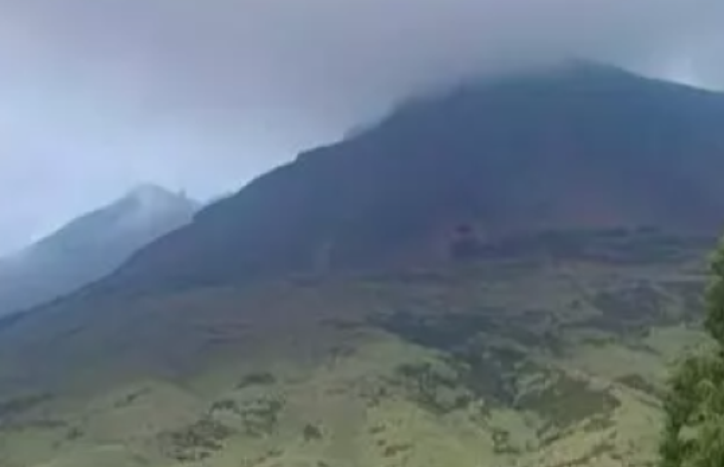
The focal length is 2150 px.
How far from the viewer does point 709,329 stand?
32.3 metres

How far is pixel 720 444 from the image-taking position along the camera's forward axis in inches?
1183

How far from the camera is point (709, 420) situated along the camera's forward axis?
30523 millimetres

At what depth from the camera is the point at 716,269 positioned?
32499mm
